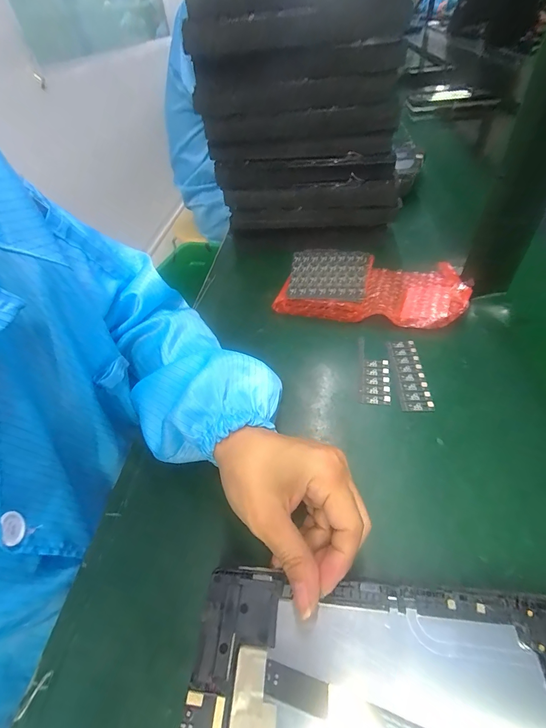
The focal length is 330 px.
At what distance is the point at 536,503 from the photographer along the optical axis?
242 millimetres

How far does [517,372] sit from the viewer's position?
32.3 centimetres

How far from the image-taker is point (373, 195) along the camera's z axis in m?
0.454

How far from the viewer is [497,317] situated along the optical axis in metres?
0.375

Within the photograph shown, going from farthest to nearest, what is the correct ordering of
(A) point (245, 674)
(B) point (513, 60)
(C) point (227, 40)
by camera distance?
(B) point (513, 60)
(C) point (227, 40)
(A) point (245, 674)

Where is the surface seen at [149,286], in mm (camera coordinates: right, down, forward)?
(-117, -74, 312)

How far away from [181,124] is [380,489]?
1075mm

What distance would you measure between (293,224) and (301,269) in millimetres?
92

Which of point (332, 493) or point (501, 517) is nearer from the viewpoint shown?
point (332, 493)

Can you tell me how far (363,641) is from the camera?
185mm

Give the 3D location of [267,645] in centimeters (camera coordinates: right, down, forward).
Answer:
(-0.3, 16.0, 18.7)

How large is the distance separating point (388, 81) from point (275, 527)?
0.473 metres

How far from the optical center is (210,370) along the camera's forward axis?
252 mm

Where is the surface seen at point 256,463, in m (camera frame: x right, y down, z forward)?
(-0.010, 0.064, 0.211)

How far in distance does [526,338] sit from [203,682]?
404 mm

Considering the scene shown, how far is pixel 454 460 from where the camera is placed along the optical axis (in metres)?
0.274

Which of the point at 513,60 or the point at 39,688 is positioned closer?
the point at 39,688

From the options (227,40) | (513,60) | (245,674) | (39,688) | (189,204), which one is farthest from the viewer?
(513,60)

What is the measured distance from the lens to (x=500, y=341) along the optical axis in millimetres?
357

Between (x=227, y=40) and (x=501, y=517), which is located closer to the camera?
(x=501, y=517)

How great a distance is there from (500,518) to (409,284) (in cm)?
29.2

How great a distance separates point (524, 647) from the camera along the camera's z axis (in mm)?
175

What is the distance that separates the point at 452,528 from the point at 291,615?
132 millimetres
